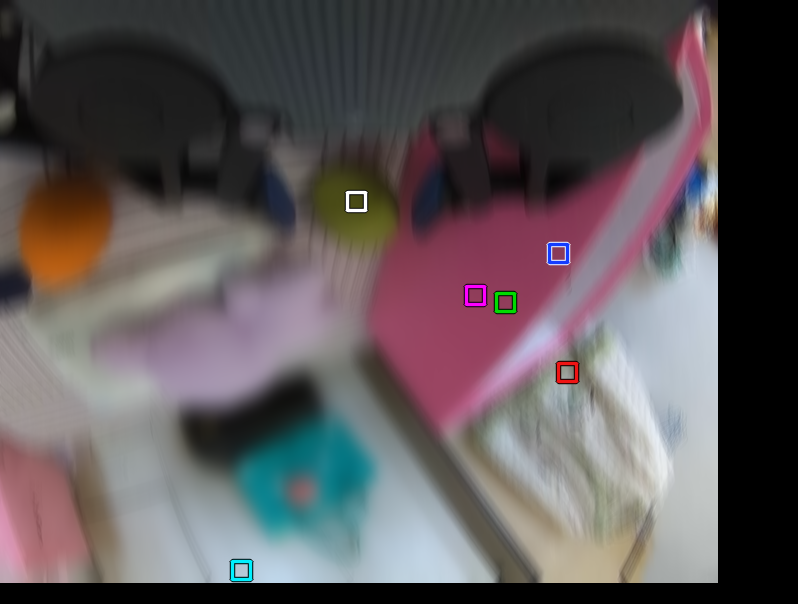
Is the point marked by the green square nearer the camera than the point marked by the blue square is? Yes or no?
No

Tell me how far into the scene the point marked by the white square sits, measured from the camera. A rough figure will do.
Around 6in.

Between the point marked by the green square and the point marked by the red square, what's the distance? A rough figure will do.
roughly 34in

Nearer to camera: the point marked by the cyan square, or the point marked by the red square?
The point marked by the cyan square is nearer.

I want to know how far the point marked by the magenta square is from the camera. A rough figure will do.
Estimated at 6in.

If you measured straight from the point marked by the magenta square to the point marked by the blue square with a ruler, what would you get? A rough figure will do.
2in

